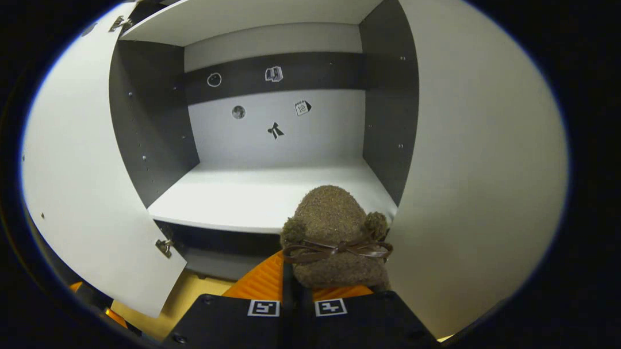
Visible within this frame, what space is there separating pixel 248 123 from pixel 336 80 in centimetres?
27.5

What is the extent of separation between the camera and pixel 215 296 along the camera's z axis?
60 millimetres

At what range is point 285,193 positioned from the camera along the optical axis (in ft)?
1.186

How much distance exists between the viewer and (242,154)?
52.2 cm

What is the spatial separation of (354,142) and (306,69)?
26.3 cm

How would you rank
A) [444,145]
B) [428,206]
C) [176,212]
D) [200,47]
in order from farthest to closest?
1. [200,47]
2. [176,212]
3. [428,206]
4. [444,145]

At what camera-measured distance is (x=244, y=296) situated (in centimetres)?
7.0

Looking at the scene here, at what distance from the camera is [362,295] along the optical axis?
2.64 inches

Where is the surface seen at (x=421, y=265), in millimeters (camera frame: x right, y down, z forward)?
(144, 131, 176)

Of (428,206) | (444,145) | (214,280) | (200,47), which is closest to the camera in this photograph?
(444,145)

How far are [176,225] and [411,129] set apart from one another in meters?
0.550

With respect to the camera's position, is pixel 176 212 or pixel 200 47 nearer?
pixel 176 212

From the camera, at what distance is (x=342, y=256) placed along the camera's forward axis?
10.5 centimetres

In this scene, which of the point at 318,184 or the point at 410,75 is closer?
the point at 410,75

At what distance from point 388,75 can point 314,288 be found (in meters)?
0.364

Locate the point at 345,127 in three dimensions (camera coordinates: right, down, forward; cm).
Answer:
(9.9, -14.4, 48.6)

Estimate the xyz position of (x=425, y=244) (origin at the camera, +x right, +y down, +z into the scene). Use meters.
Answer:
(0.142, 0.096, 0.177)

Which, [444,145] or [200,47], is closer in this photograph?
[444,145]

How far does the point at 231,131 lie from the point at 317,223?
1.497ft

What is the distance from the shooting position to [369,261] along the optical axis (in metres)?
0.101

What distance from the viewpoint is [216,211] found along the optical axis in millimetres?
301

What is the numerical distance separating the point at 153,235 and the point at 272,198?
11.38 inches

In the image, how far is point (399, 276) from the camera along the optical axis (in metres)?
0.223
